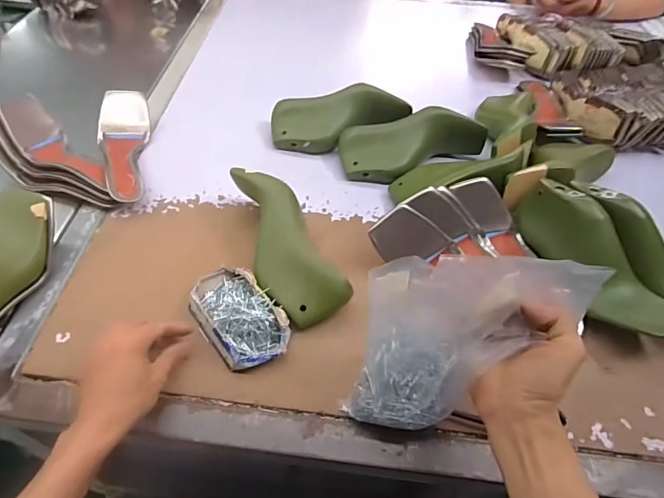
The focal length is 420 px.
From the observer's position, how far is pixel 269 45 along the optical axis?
1.115 meters

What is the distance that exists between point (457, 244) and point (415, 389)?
0.230 meters

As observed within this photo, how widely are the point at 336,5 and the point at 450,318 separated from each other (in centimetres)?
107.9

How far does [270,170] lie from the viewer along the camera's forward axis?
665mm

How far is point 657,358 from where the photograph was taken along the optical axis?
1.629ft

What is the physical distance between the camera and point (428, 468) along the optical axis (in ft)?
1.336

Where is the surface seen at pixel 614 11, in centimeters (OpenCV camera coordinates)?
(70.0, -59.4, 111.5)

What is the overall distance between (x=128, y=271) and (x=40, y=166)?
0.784ft

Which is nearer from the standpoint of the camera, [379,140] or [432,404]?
[432,404]

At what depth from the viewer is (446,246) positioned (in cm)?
55.0

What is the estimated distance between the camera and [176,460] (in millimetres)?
773

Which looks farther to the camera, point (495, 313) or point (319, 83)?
point (319, 83)

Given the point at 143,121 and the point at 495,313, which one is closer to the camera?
the point at 495,313

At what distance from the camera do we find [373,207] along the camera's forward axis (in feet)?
2.083

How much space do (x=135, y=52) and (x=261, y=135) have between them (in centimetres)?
77.3

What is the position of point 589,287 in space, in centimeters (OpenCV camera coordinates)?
(20.6, 3.1, 35.8)

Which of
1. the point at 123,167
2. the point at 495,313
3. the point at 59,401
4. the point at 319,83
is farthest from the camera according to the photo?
the point at 319,83

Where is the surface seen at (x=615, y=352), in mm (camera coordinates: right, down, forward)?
(314, 115, 497)

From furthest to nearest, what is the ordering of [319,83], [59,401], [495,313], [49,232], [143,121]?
[319,83]
[143,121]
[49,232]
[59,401]
[495,313]

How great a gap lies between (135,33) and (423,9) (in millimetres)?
819

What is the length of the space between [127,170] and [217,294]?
0.864 ft

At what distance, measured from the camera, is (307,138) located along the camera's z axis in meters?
0.695

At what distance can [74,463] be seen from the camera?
309mm
